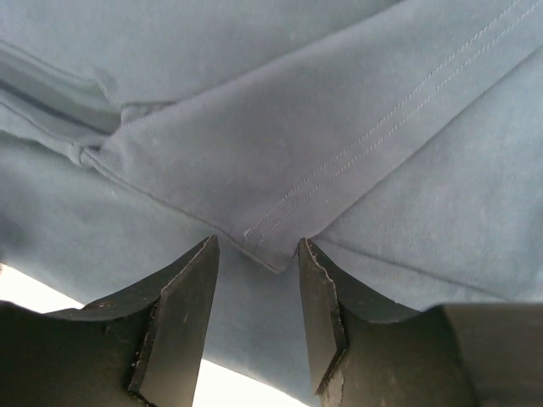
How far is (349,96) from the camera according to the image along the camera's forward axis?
0.143 metres

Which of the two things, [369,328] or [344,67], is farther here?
[344,67]

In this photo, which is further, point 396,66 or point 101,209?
point 101,209

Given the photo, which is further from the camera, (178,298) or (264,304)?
(264,304)

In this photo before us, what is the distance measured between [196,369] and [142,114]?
0.365ft

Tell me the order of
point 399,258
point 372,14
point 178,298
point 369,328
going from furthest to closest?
1. point 399,258
2. point 372,14
3. point 178,298
4. point 369,328

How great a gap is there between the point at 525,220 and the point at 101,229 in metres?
0.202

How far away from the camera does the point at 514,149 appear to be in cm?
13.9

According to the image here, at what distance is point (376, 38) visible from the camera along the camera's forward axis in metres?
0.135

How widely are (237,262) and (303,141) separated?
0.067 m

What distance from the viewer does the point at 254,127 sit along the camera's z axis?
0.146 m

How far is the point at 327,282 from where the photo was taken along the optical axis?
92 mm

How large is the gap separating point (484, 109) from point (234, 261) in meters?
0.130

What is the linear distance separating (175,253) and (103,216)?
0.042 meters

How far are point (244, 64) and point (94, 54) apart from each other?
74 millimetres

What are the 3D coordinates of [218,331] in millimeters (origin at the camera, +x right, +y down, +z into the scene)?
(-28, 65, 174)

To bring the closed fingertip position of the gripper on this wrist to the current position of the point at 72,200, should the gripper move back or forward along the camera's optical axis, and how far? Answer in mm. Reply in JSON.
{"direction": "forward", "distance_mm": 20}

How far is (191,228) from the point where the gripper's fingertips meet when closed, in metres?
0.035

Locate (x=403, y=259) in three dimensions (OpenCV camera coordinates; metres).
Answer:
(0.062, 0.024, 0.155)

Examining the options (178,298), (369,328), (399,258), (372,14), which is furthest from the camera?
(399,258)

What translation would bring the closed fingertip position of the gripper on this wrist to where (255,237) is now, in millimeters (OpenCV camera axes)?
(-1, -2, 11)

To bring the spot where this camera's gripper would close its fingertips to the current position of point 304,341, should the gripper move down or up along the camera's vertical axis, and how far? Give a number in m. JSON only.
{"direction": "down", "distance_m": 0.050}

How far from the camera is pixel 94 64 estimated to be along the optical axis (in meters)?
0.155

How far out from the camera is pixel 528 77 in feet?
0.437

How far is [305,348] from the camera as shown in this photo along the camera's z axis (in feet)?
0.543

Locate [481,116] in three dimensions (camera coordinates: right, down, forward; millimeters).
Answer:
(89, -39, 139)

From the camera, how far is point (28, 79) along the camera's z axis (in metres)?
0.163
